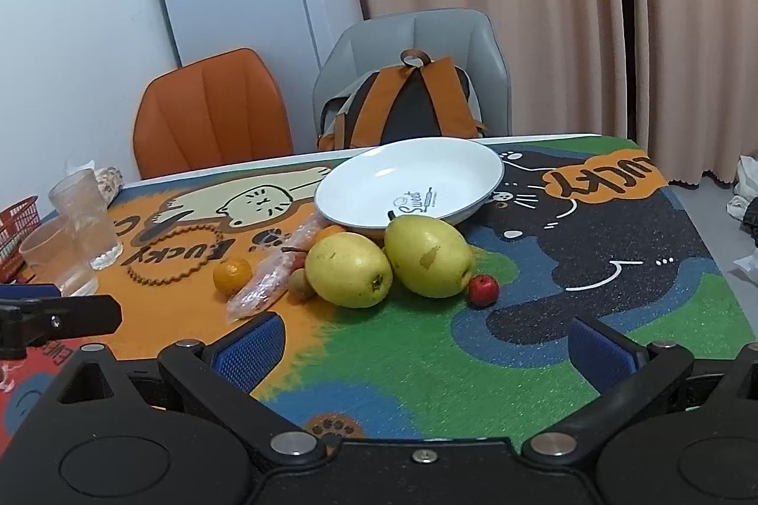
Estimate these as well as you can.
If a tool sweeps the green-yellow pear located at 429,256 rightward in the camera image, does the green-yellow pear get closer to the orange fruit located at 232,272?
(A) yes
(B) no

B

Sorting detections by x ascending, would the orange fruit located at 232,272 come after or before an object sitting exactly at the image centre?
(A) after
(B) before

B

